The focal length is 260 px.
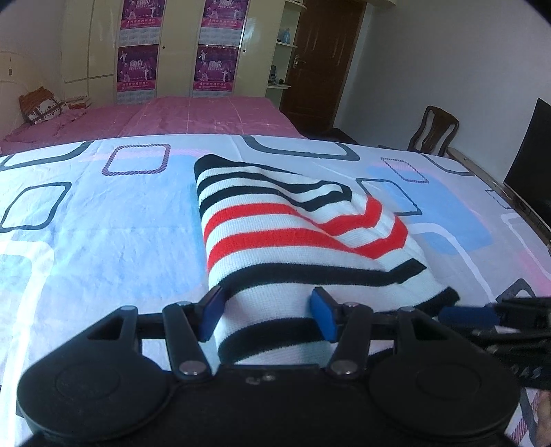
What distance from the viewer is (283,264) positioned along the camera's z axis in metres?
0.175

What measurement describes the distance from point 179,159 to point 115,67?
2187 millimetres

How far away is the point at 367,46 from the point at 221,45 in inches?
71.16

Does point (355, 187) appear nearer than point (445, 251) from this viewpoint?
No

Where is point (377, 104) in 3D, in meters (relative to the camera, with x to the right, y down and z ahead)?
(1.225, -1.440, 2.447)

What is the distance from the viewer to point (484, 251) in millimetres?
340

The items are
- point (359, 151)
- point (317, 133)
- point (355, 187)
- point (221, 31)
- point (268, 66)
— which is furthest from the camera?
point (317, 133)

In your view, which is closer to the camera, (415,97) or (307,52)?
(415,97)

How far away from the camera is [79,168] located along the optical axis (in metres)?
0.319

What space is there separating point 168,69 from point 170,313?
2443 millimetres

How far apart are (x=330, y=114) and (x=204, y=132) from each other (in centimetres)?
249.3

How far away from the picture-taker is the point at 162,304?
18.2 cm

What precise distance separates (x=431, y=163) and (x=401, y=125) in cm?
198.3

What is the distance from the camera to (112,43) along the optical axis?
4.696 feet

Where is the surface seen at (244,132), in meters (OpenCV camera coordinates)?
(-0.122, -0.476, 1.166)

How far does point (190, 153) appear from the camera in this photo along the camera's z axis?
1.325 feet

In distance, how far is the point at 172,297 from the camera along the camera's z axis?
18.9 cm

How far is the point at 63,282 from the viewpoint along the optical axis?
16.8 cm

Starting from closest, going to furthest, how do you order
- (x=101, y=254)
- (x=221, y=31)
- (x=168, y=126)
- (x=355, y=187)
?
(x=101, y=254) < (x=355, y=187) < (x=168, y=126) < (x=221, y=31)

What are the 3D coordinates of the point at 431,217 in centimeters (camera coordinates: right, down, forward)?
(29.0, -2.4, 39.1)

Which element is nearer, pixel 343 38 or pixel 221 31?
pixel 221 31

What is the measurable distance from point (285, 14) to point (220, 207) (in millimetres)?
2866

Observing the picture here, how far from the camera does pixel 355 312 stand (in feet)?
0.308
